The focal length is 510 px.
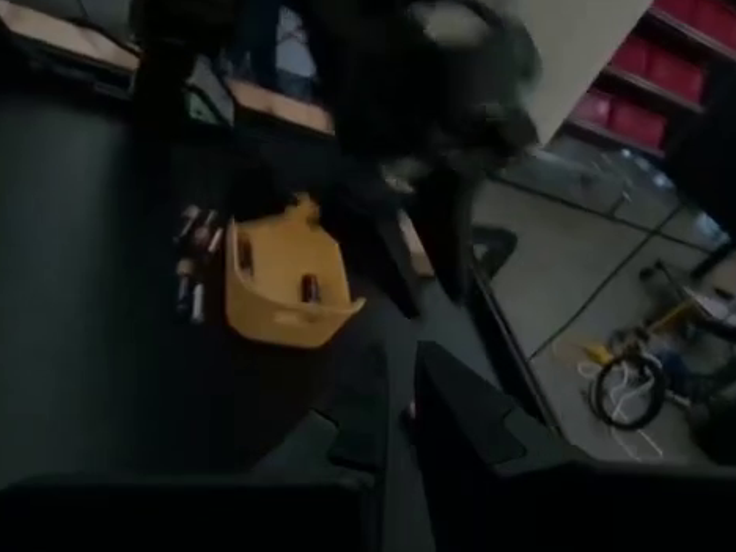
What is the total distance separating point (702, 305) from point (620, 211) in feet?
3.88

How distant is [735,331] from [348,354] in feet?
9.78

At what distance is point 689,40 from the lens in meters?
3.06

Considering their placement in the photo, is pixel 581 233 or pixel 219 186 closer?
pixel 219 186

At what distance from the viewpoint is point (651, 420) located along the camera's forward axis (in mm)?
1967

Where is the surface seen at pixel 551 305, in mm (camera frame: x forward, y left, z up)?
(2423, -842, -138)

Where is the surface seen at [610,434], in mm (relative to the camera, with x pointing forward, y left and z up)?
(1929, -889, -584)

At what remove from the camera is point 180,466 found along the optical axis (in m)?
0.30

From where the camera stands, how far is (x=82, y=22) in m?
0.64

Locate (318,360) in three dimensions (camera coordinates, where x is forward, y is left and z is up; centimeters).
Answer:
(41.6, 4.1, -6.9)

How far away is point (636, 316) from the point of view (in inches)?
108.10

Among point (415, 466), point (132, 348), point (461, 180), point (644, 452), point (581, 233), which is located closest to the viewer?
point (461, 180)

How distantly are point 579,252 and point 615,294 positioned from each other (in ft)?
1.07

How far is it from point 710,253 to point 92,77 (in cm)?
356.5

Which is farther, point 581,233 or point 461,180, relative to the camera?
point 581,233

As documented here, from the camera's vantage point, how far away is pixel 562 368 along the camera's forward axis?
2088mm

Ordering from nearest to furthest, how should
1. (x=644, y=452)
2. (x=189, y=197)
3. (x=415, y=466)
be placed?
(x=415, y=466) < (x=189, y=197) < (x=644, y=452)

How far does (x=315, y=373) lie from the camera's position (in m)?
0.41

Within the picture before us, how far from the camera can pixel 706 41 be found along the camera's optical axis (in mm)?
3046

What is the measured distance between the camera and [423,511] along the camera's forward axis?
0.36 meters

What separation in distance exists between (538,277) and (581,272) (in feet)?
1.34

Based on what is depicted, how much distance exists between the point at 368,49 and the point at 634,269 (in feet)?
11.04

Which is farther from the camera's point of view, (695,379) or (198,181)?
(695,379)
